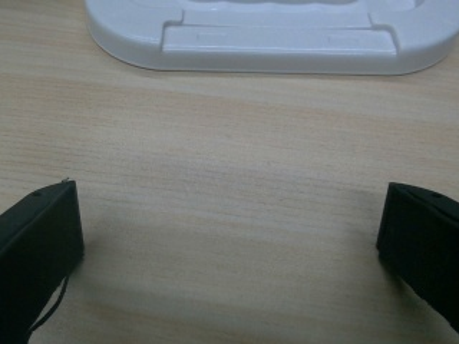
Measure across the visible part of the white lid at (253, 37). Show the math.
True size ≈ 14.7 cm
Edges: (93, 37), (453, 37)
Size in the image = 453 − 93 = 360 px
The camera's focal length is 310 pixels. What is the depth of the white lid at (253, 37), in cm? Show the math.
Depth = focal length × true size ÷ size in the image = 310 × 14.7 ÷ 360 = 12.7 cm
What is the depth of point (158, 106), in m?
0.12
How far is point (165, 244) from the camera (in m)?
0.10
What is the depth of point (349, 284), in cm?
9.2
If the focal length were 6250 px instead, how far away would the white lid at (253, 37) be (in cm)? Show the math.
Depth = focal length × true size ÷ size in the image = 6250 × 14.7 ÷ 360 = 255.2 cm
